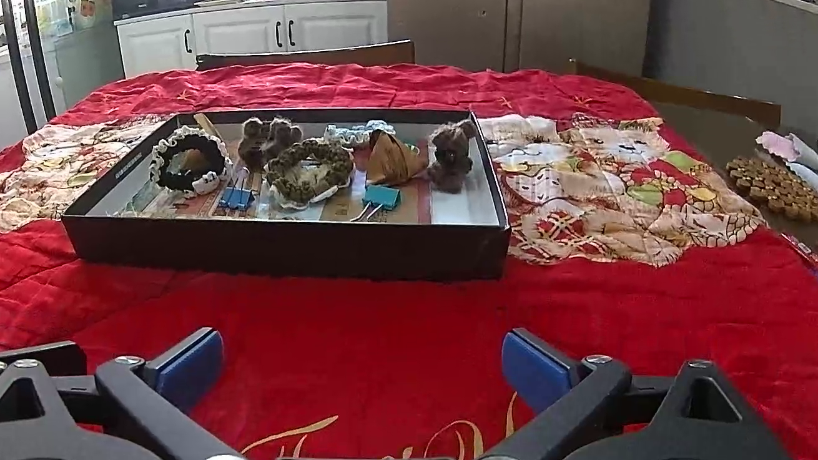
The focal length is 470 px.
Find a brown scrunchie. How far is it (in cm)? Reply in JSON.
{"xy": [311, 170], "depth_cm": 39.0}
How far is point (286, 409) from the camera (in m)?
0.213
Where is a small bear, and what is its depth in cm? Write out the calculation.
Position in the image: (452, 155)
Edge pixels: (433, 154), (471, 158)
Span in pixels = sqrt((471 - 433)**2 + (158 - 154)**2) = 38 px
True span ~ 3.3 cm
Depth = focal length * true span / span in pixels = 470 * 3.3 / 38 = 40.8 cm
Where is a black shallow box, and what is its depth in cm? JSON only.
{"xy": [293, 251], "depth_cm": 29.2}
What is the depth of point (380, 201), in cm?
36.2
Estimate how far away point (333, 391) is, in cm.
22.3
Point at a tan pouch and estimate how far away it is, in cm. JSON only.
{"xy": [389, 158], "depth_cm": 37.6}
